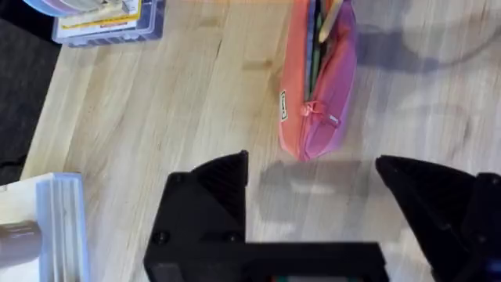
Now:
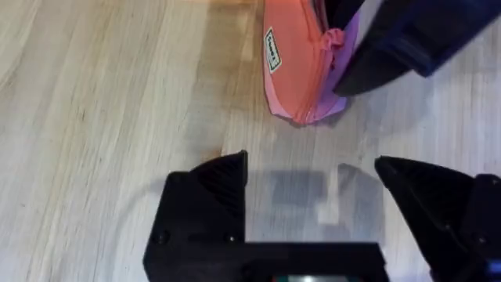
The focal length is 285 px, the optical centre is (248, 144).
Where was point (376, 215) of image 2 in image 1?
[362, 234]
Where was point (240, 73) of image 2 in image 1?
[262, 116]
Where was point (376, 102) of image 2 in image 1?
[370, 141]
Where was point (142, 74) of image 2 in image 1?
[196, 117]
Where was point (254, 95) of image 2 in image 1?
[271, 133]
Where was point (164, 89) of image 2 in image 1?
[210, 128]
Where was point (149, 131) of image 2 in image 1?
[199, 158]
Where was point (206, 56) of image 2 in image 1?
[239, 103]
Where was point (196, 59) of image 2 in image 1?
[232, 106]
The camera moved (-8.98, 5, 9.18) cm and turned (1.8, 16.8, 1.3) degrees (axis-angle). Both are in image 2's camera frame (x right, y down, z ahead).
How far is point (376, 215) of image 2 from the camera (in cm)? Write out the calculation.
Match in image 1: (362, 234)
Lens distortion: small
With the camera's turn undone = (362, 234) rotated by (-1.8, -16.8, -1.3) degrees = (276, 236)
Shift in x = 276 − 376 = -100 px
Pixels from centre = 276 − 248 = 28 px
Depth = (focal length × move right − pixels from centre × move ahead) ÷ shift = (285 × (-8.98) − 28 × 9.18) ÷ (-100) = (-2559.3 − 257.04) ÷ (-100) = -2816.34 ÷ (-100) = 28.2 cm
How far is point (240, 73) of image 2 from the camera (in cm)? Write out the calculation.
Match in image 1: (262, 116)
Lens distortion: small
With the camera's turn undone = (262, 116) rotated by (-1.8, -16.8, -1.3) degrees = (177, 125)
Shift in x = 177 − 240 = -63 px
Pixels from centre = 177 − 248 = -71 px
Depth = (focal length × move right − pixels from centre × move ahead) ÷ shift = (285 × (-8.98) − (-71) × 9.18) ÷ (-63) = (-2559.3 − (-651.78)) ÷ (-63) = -1907.52 ÷ (-63) = 30.3 cm
